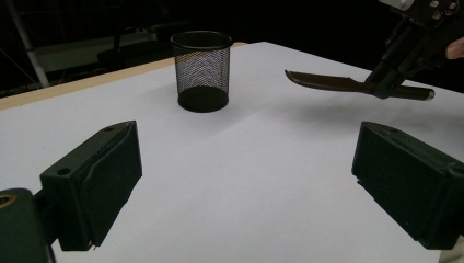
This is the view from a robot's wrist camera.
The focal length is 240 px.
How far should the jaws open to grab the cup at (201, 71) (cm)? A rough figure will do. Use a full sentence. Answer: To fit around the cup at (201, 71), the fingers should spread 8 cm.
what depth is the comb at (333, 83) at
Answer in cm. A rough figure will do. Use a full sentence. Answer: From where the picture was taken, the comb at (333, 83) is about 32 cm away.
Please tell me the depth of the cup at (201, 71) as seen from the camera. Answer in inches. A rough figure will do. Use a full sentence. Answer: From where the picture was taken, the cup at (201, 71) is about 13 in away.
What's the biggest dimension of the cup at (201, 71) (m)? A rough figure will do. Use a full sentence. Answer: Along its longest axis, the cup at (201, 71) measures 0.13 m.
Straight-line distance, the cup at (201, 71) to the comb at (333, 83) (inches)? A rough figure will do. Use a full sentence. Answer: The cup at (201, 71) and the comb at (333, 83) are 7 in apart.
